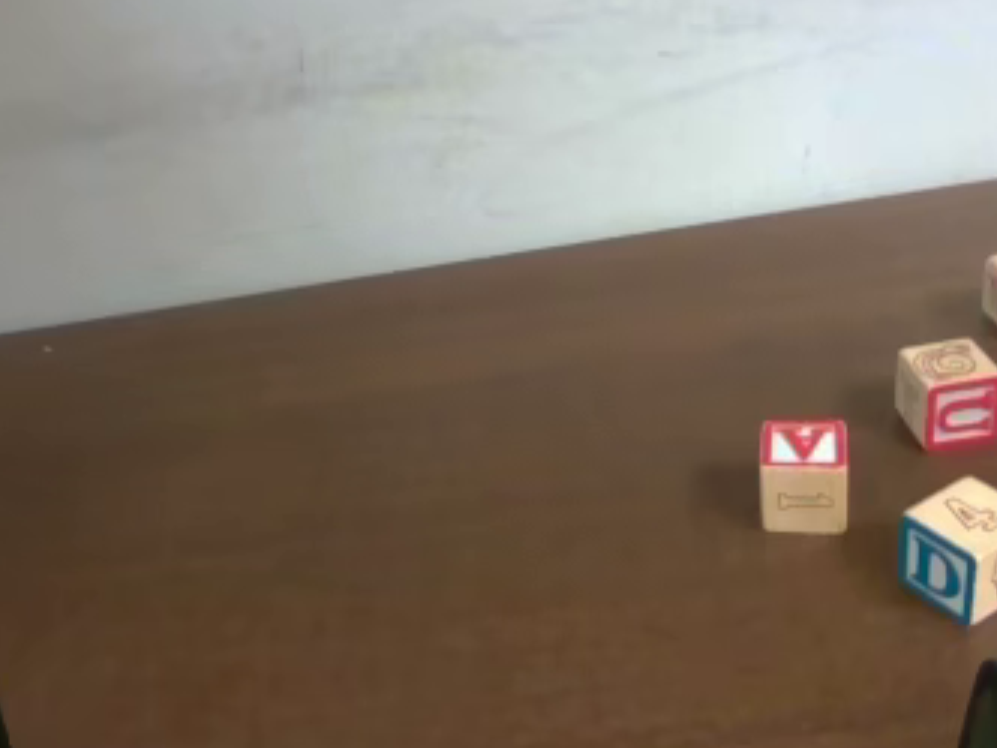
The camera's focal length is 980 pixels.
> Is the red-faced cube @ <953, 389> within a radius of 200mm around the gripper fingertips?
No.
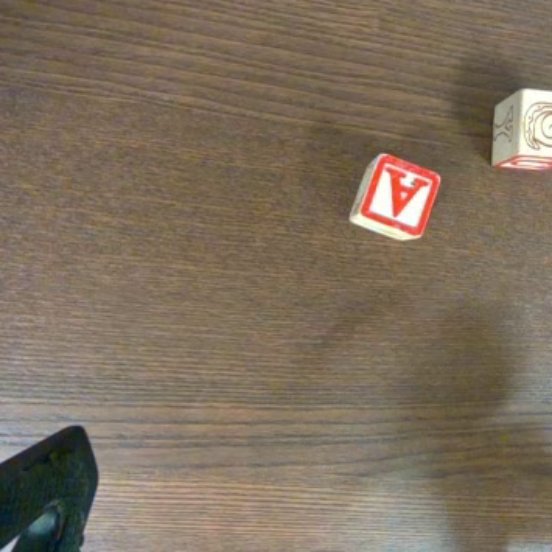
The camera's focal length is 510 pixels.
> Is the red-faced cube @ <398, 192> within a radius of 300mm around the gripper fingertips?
Yes.
